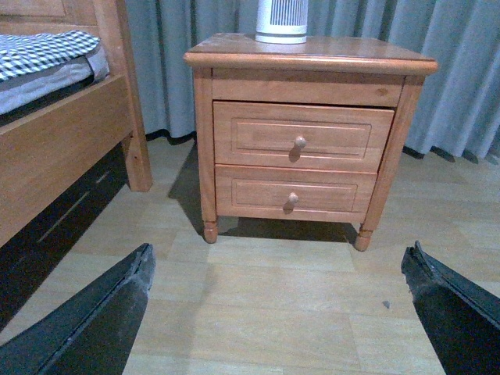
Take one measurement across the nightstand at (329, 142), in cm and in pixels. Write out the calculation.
True size ≈ 42.8 cm
Edge pixels: (197, 136), (403, 146)
Size in the image = √((403 − 197)² + (146 − 136)²) = 206 px
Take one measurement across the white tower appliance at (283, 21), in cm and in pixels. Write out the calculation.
True size ≈ 11.2 cm
Edge pixels: (257, 21), (306, 21)
Size in the image = 306 − 257 = 49 px
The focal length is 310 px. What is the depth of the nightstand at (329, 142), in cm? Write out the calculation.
Distance = focal length × true size / size in the image = 310 × 42.8 / 206 = 64.4 cm
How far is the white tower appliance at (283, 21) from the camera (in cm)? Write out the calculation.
Distance = focal length × true size / size in the image = 310 × 11.2 / 49 = 70.9 cm
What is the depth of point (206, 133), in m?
0.65
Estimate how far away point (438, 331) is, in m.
0.08
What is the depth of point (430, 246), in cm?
84.3
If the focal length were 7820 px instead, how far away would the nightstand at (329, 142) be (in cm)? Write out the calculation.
Distance = focal length × true size / size in the image = 7820 × 42.8 / 206 = 1624.7 cm
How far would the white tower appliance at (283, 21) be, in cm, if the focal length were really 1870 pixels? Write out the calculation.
Distance = focal length × true size / size in the image = 1870 × 11.2 / 49 = 427.4 cm
